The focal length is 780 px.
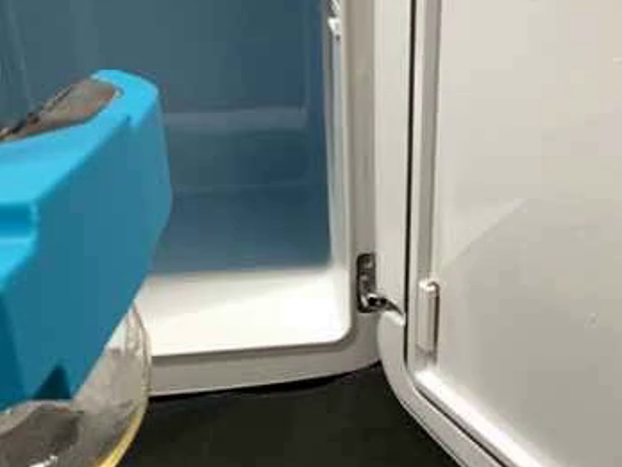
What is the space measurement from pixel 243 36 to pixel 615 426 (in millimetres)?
378

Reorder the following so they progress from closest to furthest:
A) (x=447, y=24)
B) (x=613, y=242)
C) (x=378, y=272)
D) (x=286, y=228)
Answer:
(x=613, y=242) → (x=447, y=24) → (x=378, y=272) → (x=286, y=228)

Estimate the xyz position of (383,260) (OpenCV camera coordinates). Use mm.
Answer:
(35, 13, 376)

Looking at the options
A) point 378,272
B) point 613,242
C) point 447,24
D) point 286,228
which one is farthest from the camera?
point 286,228

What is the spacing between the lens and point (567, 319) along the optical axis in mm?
275

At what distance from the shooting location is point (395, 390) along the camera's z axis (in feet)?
1.298

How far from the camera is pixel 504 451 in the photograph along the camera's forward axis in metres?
0.320

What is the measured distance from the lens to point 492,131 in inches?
11.28

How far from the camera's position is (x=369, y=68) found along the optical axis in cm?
34.4

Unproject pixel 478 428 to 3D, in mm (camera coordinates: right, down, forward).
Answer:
(73, 85, 336)

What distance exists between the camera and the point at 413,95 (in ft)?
1.055

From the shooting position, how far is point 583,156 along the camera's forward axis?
24.9 cm

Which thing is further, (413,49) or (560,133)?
(413,49)

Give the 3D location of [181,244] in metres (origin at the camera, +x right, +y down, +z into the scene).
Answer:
(-0.086, 0.007, 0.518)

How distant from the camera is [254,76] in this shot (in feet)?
1.833

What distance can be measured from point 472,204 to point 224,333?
6.83 inches

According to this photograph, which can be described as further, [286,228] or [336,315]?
[286,228]

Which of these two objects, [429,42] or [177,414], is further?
[177,414]

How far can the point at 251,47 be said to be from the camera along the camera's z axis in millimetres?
550

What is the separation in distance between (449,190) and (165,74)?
0.975 ft

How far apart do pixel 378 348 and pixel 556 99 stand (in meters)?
0.200

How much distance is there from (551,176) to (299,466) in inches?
7.41

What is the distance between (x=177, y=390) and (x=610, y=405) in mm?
234
